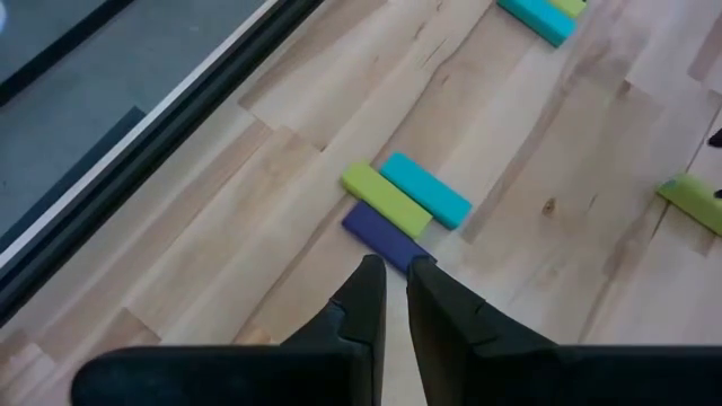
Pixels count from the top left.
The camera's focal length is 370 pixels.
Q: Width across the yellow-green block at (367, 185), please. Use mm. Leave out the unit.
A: 24
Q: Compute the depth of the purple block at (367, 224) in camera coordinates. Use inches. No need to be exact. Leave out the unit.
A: 11
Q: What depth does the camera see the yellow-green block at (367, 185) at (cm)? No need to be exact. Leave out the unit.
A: 29
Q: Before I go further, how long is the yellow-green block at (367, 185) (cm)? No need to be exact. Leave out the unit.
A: 8
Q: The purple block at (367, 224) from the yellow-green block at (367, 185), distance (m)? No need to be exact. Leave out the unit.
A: 0.03
